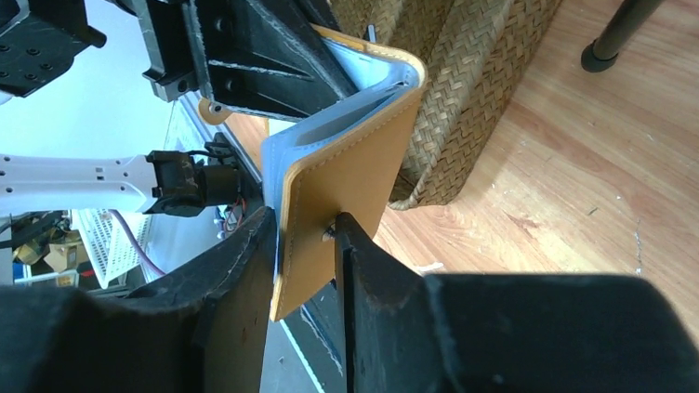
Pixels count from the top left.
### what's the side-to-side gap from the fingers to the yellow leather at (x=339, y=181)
Right: 1.2 cm

